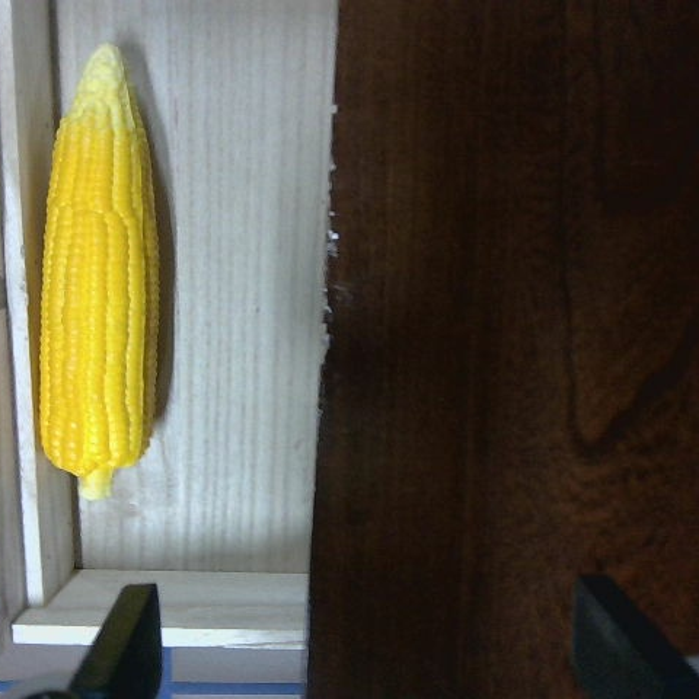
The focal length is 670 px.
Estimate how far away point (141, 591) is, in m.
0.139
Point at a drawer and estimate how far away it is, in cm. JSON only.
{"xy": [208, 517], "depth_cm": 32.4}
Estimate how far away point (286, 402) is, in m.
0.317
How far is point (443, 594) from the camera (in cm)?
22.0
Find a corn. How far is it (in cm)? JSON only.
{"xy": [98, 334], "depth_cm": 26.8}
